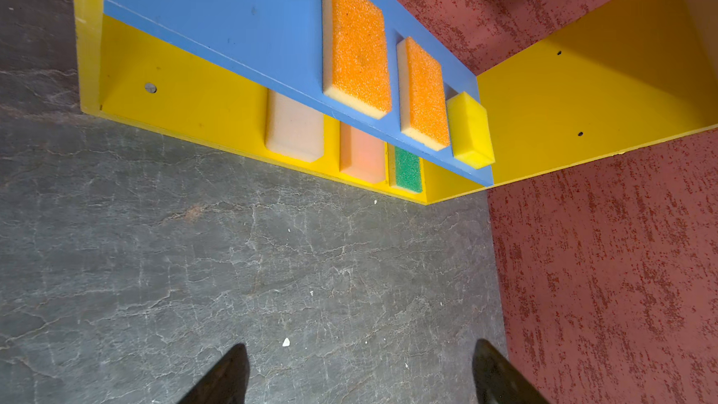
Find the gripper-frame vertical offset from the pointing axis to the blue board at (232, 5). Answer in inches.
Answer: The gripper's vertical error to the blue board at (232, 5), expressed in its own frame, is 4.4 in up.
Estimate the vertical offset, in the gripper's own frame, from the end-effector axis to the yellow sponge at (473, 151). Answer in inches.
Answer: Move 1.2 in down.
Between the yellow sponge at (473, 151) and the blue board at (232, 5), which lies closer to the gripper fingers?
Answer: Closest is the blue board.
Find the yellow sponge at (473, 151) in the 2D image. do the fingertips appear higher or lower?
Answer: In the 2D image, the fingertips appear lower than the yellow sponge at (473, 151).
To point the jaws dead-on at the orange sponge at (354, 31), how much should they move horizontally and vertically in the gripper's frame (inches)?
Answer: Go 0.1 in to the left and 3.9 in up.
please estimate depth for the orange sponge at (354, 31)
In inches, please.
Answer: About 10.4 in.
